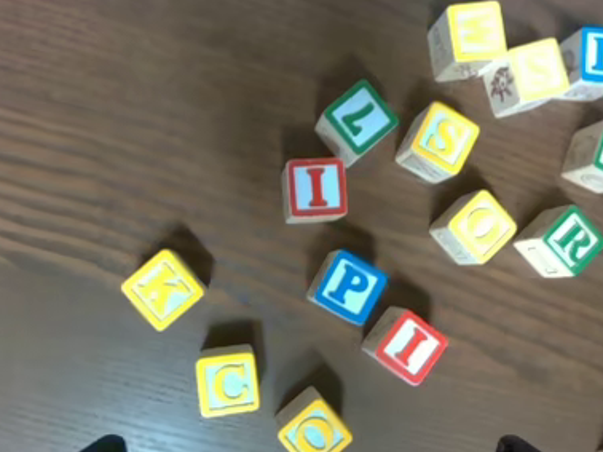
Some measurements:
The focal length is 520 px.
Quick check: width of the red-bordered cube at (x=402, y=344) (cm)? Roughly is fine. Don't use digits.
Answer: four centimetres
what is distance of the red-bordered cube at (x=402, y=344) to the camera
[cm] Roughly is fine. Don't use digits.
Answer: twenty-seven centimetres
